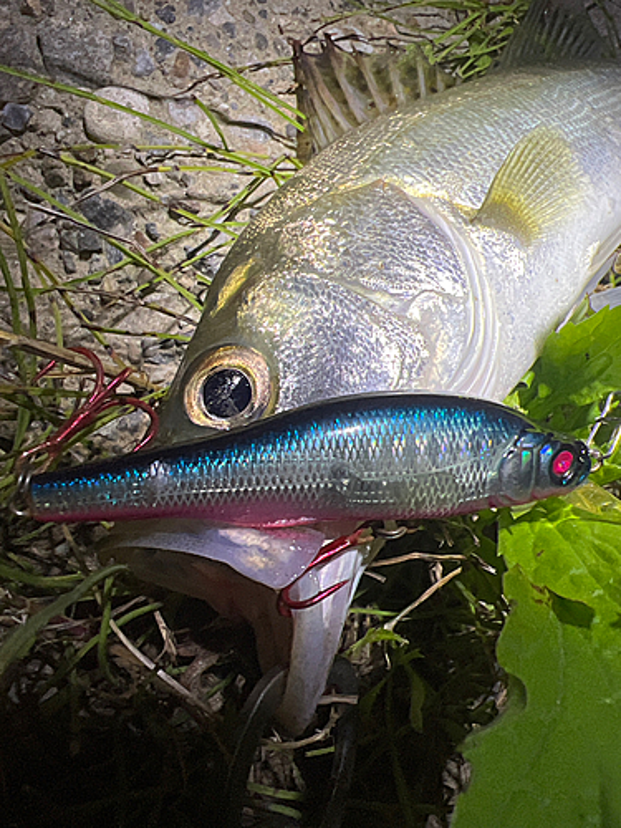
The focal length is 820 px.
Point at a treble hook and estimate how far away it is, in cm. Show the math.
Position in the image: (81, 419)
Endpoints: (12, 505), (131, 371)
Size in the image = √((131 − 12)² + (505 − 371)²) = 179 px
Physical size ≈ 3.2 cm
Distance from the camera = focal length × physical size ÷ size in the image = 820 × 3.2 ÷ 179 = 14.7 cm
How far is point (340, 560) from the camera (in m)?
0.153
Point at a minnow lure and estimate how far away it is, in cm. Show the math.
Position in the image: (330, 469)
Endpoints: (27, 494), (583, 444)
Size in the image = √((583 − 27)² + (494 − 444)²) = 558 px
Physical size ≈ 9.6 cm
Distance from the camera = focal length × physical size ÷ size in the image = 820 × 9.6 ÷ 558 = 14.1 cm
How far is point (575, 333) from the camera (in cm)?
18.0
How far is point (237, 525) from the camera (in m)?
0.143
